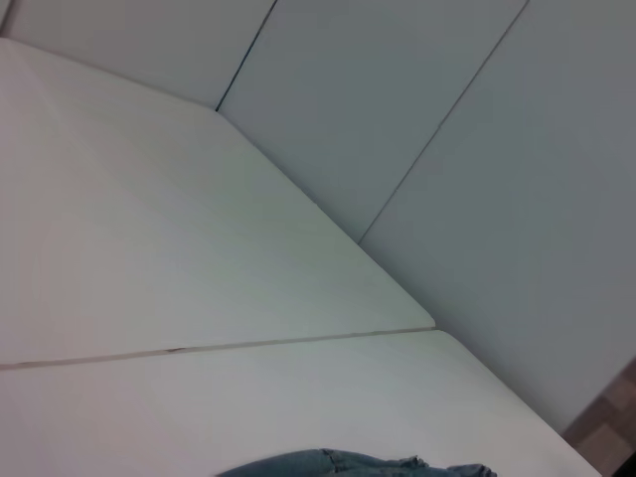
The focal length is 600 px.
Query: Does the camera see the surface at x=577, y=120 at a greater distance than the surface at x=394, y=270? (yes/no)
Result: no
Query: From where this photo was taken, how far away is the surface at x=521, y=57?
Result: about 82.3 centimetres
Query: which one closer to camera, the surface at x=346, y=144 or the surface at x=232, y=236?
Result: the surface at x=232, y=236
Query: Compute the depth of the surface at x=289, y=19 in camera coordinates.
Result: about 105.6 centimetres
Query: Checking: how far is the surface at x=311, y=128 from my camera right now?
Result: about 101.6 centimetres
